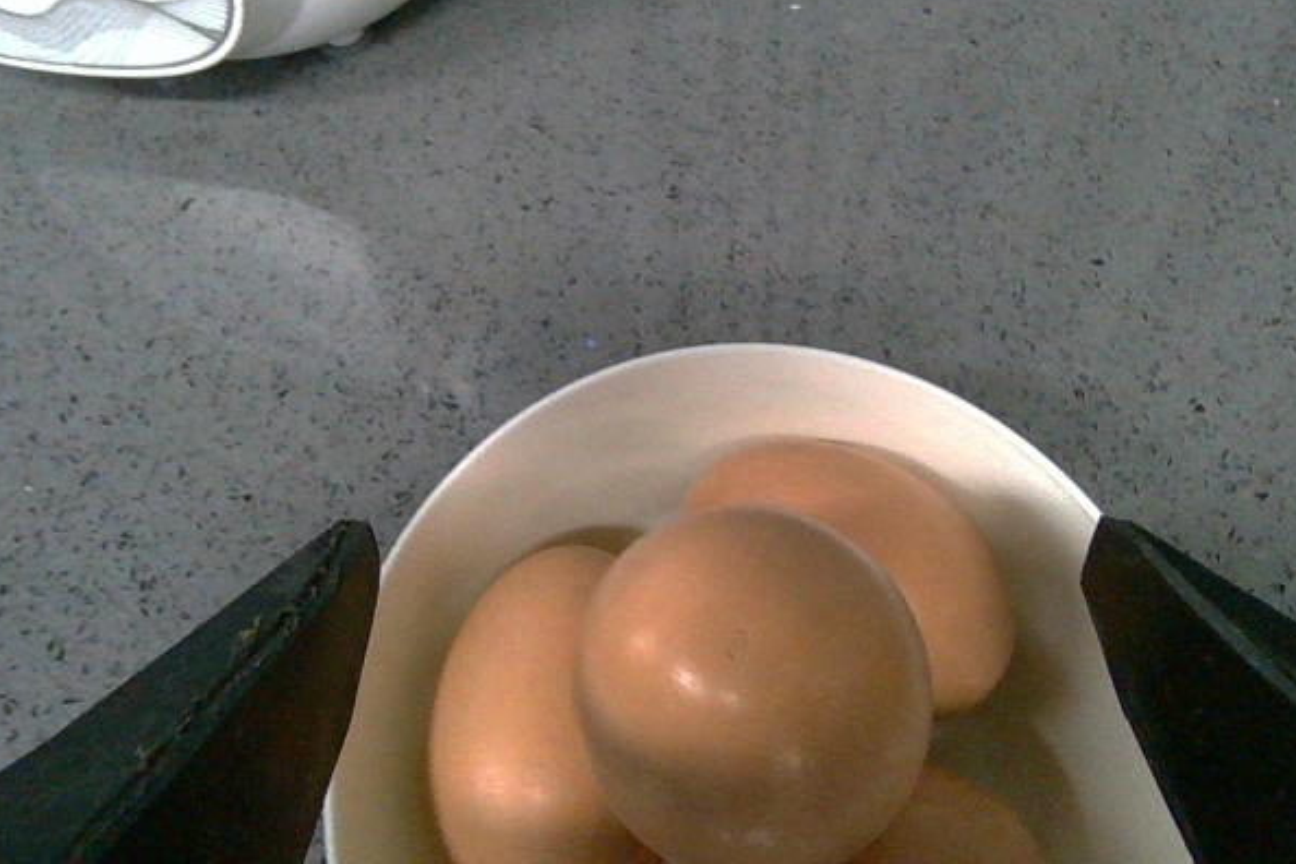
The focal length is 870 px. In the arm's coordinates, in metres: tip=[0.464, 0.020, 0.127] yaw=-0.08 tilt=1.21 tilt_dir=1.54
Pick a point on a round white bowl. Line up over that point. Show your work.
Round white bowl: at (603, 417)
Going straight down, the gripper lands at: (714, 545)
Gap right in the picture ≈ -0.019 m
Gap up in the picture ≈ 0.040 m
Picture right, in the arm's axes = (cos(yaw), sin(yaw)) = (cos(-0.08), sin(-0.08)) = (0.997, -0.080)
Picture up, in the arm's axes = (-sin(yaw), cos(yaw)) = (0.080, 0.997)
Move = gap right × picture right + gap up × picture up = -0.019 × (0.997, -0.080) + 0.040 × (0.080, 0.997) = (-0.016, 0.041) m
New position = tip + move = (0.464, 0.020) + (-0.016, 0.041) = (0.448, 0.061) m
Distance to move = √((-0.016)² + 0.041²) = 0.044 m
Lined up to begin with (within 0.02 m)? 0.044 ≥ 0.02, so no
